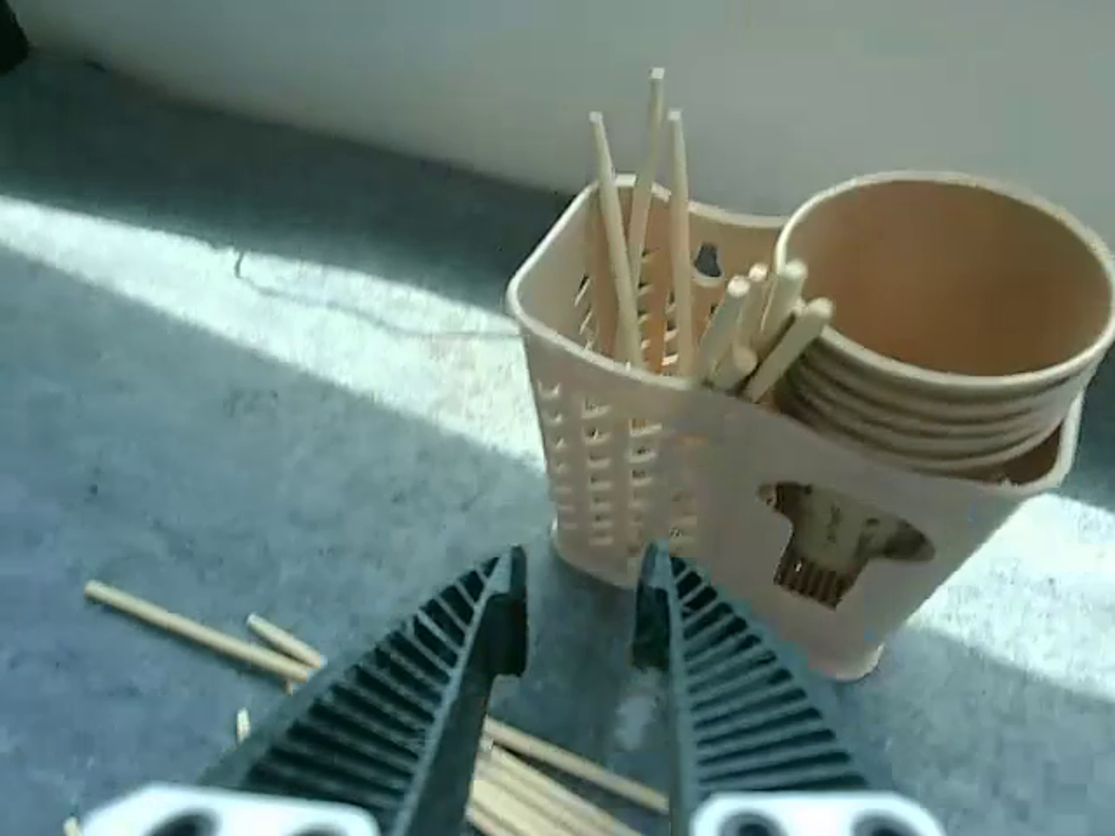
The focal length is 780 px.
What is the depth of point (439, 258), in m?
0.460
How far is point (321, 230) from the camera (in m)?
0.478
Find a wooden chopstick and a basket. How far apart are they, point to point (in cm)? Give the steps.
Wooden chopstick: pixel (101, 593), depth ~ 33.2 cm
Basket: pixel (655, 457), depth ~ 24.0 cm
Difference across the image ~ 23.2 cm
Depth difference = 33.2 - 24.0 = 9.2 cm
Straight-line distance = sqrt(difference across the image**2 + depth difference**2) = sqrt(23.2**2 + 9.2**2) = 25.0 cm
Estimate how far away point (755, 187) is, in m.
0.431
